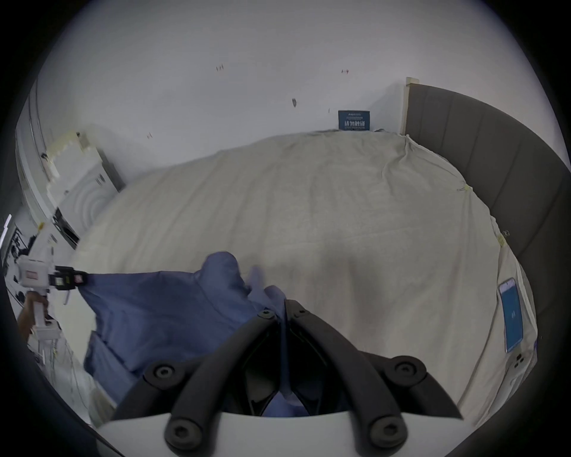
Checking: how far is the point at (x=212, y=229) from my camera right now (centimeters)? A rough figure will do. Return JSON.
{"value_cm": 38}
I want to know how far the point at (x=158, y=237) is from the point at (x=215, y=110). (in centimeters) A rough figure will do. Return JSON.
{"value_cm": 75}
If I'm looking through this camera, how far away is the point at (x=398, y=166) (centimeters)? A rough figure will do. Return JSON.
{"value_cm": 43}
Tell me how far it is between the point at (x=398, y=166) and the point at (x=175, y=186). (in centimeters) A rough figure will do. Return JSON.
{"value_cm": 86}
Please report the distance between the lens and the point at (x=158, y=237). (in centimeters) A rough figure will do. Return JSON.
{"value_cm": 40}
Give me the depth of the point at (x=215, y=110). (in centimeters) A rough figure will do. Return JSON.
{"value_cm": 73}
how far apart the point at (x=368, y=151) and the point at (x=212, y=229)
(in centimeters) A rough figure will do. Return JSON.
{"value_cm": 57}
